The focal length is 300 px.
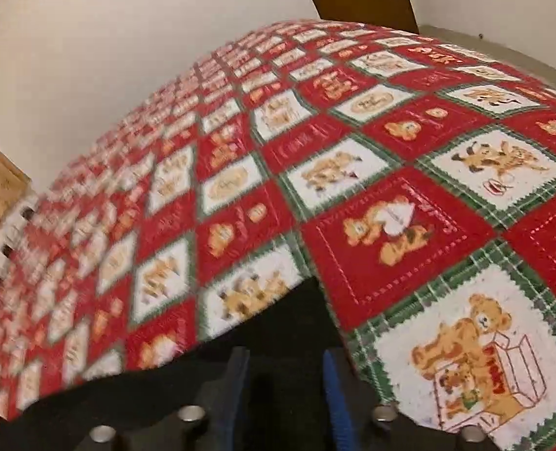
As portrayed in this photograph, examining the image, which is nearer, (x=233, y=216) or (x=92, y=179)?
(x=233, y=216)

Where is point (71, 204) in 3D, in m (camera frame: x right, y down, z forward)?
(-0.610, -0.091, 0.745)

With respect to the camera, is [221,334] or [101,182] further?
[101,182]

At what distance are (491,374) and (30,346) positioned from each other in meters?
0.623

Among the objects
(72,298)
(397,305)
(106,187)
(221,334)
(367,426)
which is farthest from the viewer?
(106,187)

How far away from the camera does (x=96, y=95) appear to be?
1.729 metres

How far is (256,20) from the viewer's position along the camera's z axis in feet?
5.939

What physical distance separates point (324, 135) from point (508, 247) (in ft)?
0.750

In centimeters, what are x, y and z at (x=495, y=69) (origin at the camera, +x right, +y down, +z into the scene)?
(28.9, -23.2, 29.1)

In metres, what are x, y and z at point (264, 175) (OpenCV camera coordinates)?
(-0.013, -0.051, 0.306)

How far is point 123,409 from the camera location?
0.167m

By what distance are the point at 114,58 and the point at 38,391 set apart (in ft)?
6.927

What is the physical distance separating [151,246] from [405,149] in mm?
286

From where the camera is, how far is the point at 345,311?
14.3 cm

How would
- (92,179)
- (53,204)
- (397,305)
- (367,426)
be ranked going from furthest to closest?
(53,204), (92,179), (397,305), (367,426)

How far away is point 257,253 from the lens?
0.221 metres

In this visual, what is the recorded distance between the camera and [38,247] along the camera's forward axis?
2.247 feet

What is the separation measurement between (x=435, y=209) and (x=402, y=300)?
61mm

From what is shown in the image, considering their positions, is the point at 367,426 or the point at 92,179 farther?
the point at 92,179

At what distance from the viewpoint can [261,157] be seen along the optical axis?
343 mm

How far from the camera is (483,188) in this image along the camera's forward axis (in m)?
0.145

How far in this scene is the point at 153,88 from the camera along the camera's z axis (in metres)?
1.873

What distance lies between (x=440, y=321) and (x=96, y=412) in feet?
0.802
